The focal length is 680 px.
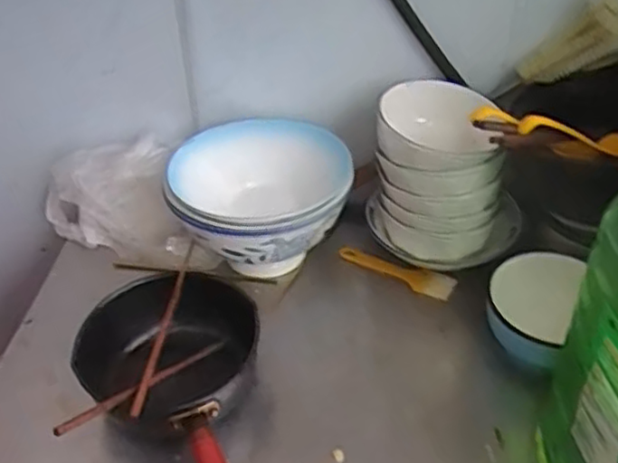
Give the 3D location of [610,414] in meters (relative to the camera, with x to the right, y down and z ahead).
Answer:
(0.220, 0.134, 0.501)

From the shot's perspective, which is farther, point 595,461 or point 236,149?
point 236,149

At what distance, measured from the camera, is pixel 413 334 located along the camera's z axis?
0.816 m

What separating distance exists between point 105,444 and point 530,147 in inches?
20.65

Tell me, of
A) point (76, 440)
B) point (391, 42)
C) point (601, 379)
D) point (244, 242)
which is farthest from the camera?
point (391, 42)

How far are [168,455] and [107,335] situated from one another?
160 millimetres

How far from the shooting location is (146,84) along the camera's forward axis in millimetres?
1034

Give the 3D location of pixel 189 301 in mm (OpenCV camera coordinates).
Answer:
(-138, 81, 787)

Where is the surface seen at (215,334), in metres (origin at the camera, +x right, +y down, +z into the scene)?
(-0.110, 0.122, 0.810)

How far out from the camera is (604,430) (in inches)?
20.11

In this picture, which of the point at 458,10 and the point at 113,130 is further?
the point at 113,130

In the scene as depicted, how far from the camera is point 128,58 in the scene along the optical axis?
3.183ft

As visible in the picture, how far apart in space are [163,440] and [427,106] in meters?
0.500

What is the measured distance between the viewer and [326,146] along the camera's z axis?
2.955 ft

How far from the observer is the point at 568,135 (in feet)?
2.541

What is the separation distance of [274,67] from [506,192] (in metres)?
0.387

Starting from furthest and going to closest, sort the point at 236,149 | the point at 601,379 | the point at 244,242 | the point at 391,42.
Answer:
the point at 391,42
the point at 236,149
the point at 244,242
the point at 601,379

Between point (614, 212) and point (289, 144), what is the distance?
19.25 inches

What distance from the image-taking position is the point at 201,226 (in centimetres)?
77.7

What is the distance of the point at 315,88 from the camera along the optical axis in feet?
3.423

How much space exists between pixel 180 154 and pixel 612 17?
21.13 inches

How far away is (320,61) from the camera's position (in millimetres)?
1011

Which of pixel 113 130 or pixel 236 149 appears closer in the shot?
pixel 236 149
